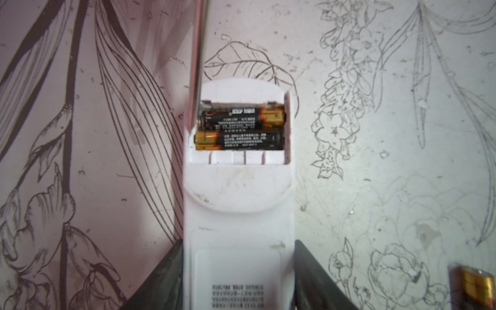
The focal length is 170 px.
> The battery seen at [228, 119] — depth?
8.9 cm
